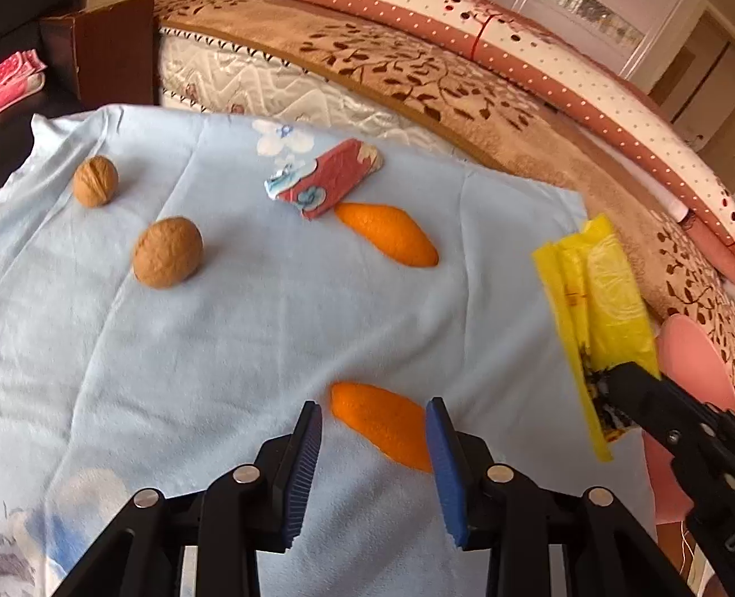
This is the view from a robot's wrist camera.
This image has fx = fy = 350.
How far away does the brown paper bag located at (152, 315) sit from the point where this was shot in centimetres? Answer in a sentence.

The camera can't see the brown paper bag from here.

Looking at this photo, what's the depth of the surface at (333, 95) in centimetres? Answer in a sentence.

The depth of the surface at (333, 95) is 44.1 cm.

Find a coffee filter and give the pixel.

I can't find the coffee filter in this picture.

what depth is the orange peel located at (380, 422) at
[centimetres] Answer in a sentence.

The orange peel located at (380, 422) lies at roughly 14.1 cm from the camera.

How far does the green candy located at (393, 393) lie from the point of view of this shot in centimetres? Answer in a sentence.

This photo doesn't show any green candy.

